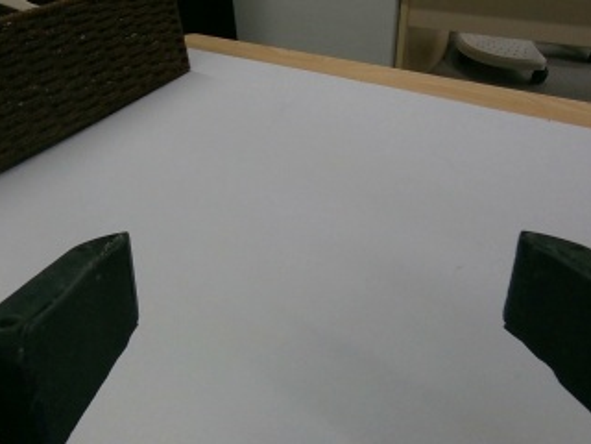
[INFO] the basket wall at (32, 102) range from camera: 39 centimetres
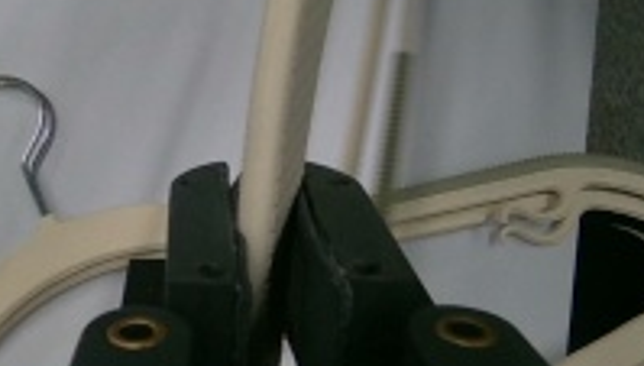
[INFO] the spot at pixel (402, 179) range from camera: 27 centimetres
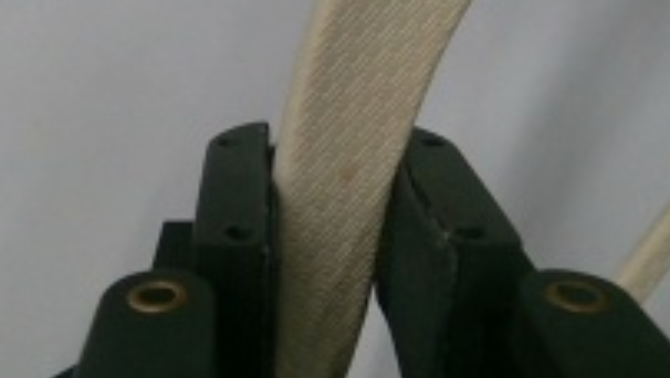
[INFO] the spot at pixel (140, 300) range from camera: 7 centimetres
